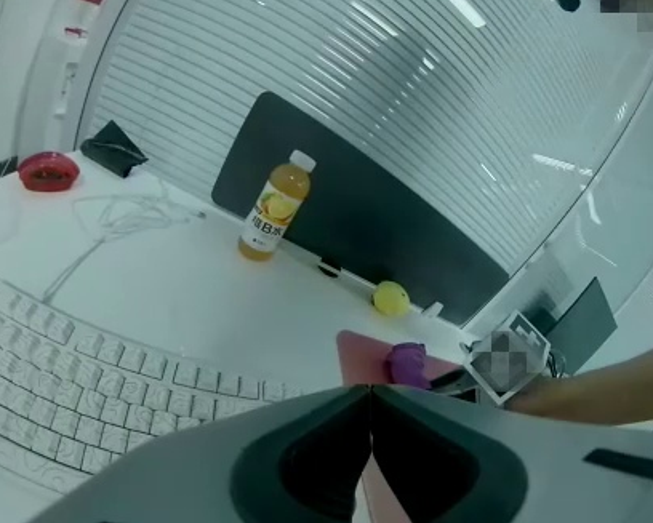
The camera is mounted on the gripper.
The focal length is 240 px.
Can you see the orange drink bottle? Return a boolean. -> true
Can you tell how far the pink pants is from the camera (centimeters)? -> not in this picture
Can you tell how far pixel (236, 95) is from the camera (centimeters)? -> 40.3
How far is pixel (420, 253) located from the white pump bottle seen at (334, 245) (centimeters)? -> no white pump bottle in view
